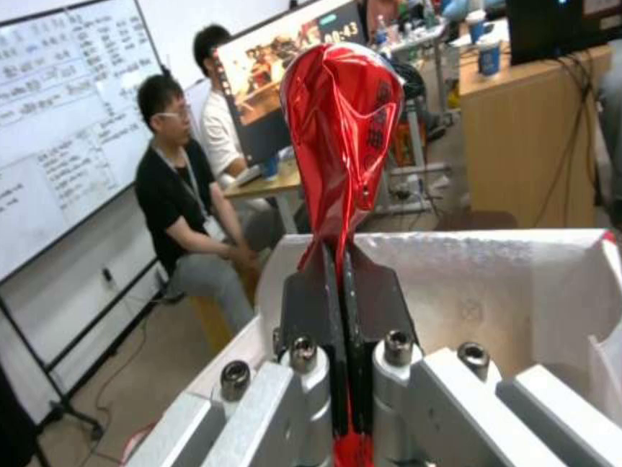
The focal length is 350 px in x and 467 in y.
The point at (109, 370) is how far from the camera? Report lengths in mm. roughly 2304 mm
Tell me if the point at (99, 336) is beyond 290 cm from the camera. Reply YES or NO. NO
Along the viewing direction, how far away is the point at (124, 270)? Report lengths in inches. roughly 99.2 in
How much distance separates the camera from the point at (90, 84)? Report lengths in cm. roughly 221.0 cm
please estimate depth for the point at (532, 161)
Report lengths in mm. roughly 1451 mm
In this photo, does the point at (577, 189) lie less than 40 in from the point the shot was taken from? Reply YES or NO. NO
